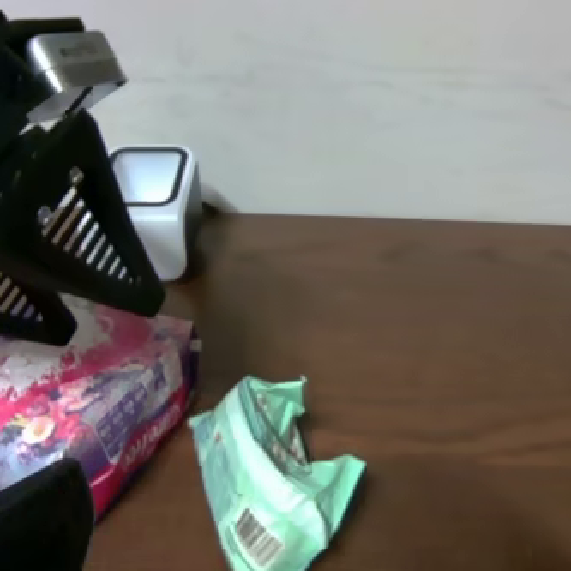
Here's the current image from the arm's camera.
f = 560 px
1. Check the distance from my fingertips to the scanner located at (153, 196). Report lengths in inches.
18
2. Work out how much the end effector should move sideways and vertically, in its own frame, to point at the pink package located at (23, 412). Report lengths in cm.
left by 16, down by 8
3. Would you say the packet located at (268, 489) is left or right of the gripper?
left
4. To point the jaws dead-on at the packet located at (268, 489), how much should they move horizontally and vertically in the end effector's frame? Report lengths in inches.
left by 2, down by 4
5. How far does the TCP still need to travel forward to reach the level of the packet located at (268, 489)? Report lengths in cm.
12
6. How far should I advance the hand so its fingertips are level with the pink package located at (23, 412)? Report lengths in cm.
14
